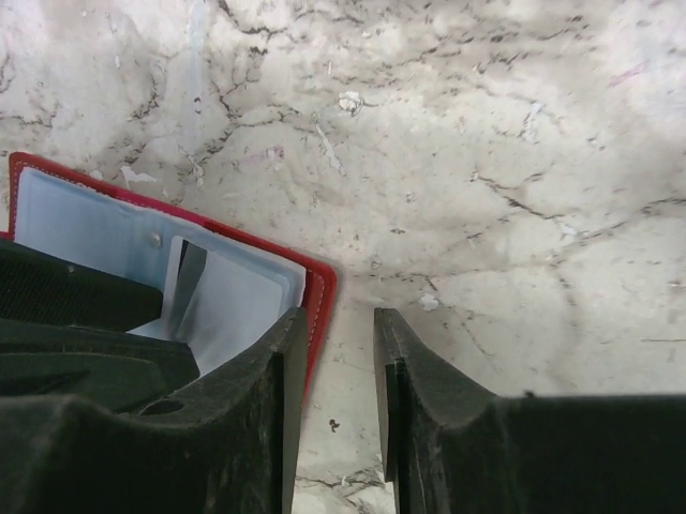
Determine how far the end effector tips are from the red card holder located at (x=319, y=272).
2.7 centimeters

